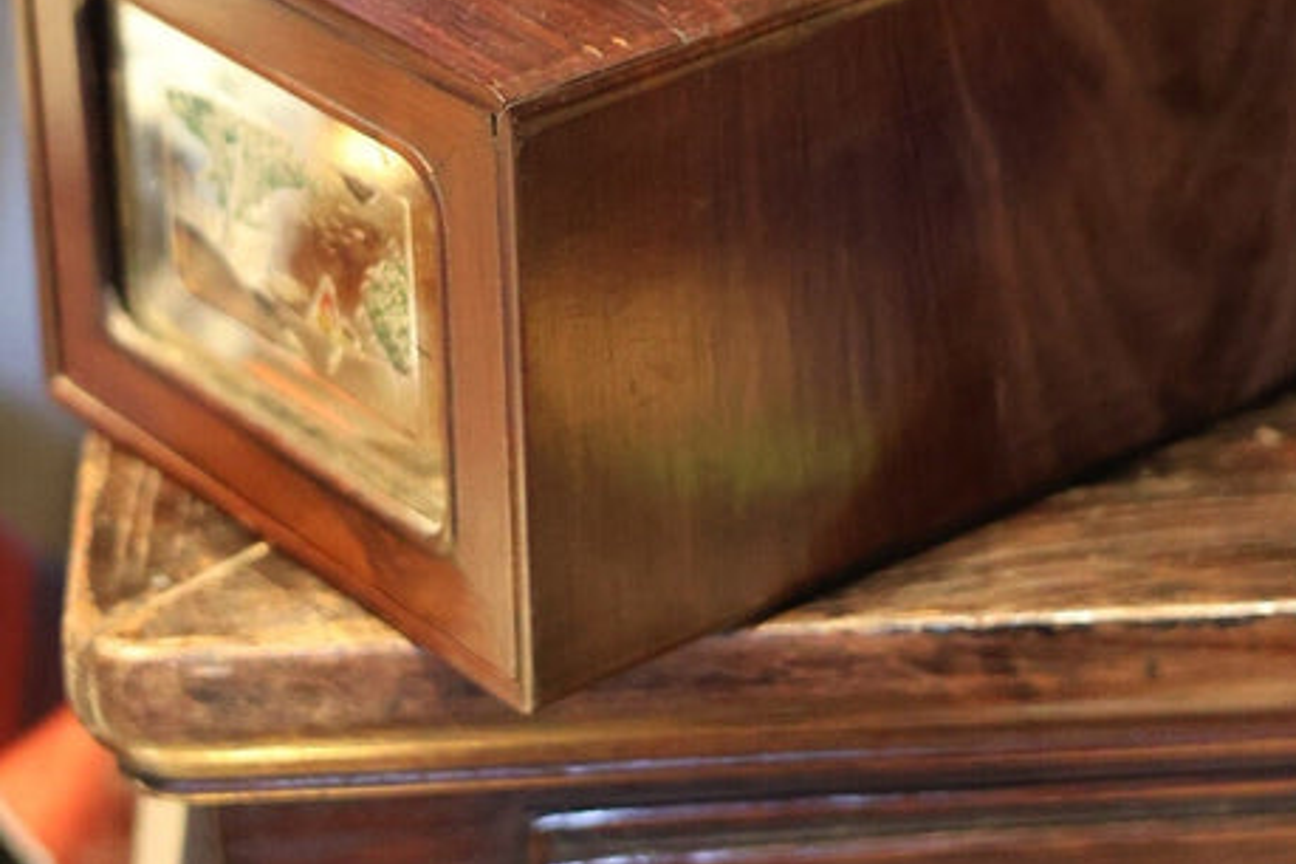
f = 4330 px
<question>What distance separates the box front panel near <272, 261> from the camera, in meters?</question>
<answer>Maybe 0.859 m.</answer>
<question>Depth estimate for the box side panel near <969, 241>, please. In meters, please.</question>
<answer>The depth is 0.849 m.</answer>
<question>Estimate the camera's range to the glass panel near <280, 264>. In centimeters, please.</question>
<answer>I'd estimate 85.7 cm.</answer>
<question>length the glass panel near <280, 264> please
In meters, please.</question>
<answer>About 0.121 m.</answer>
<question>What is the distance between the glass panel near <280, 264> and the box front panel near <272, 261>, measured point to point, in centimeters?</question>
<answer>About 0.3 cm, straight-line.</answer>
